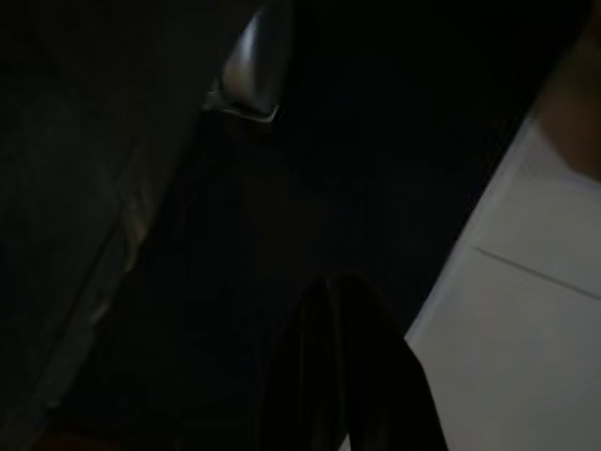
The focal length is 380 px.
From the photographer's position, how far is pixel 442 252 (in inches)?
24.67

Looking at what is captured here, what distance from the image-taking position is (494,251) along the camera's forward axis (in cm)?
64.0

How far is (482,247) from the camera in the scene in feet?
2.092

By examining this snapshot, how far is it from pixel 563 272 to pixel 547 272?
0.025 m

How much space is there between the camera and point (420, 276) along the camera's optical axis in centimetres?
62.6

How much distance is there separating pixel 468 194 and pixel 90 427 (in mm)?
831

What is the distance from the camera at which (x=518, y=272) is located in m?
0.657

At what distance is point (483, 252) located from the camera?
0.649m

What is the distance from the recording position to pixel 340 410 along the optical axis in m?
0.068

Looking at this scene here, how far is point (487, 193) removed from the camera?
616 mm

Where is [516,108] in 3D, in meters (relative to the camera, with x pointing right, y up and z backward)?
(0.336, 0.165, -0.586)

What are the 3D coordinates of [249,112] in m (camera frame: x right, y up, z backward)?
(-0.073, 0.150, -0.553)

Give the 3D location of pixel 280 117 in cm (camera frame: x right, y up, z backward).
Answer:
(-2.9, 14.9, -57.9)

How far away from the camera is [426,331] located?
0.671 meters
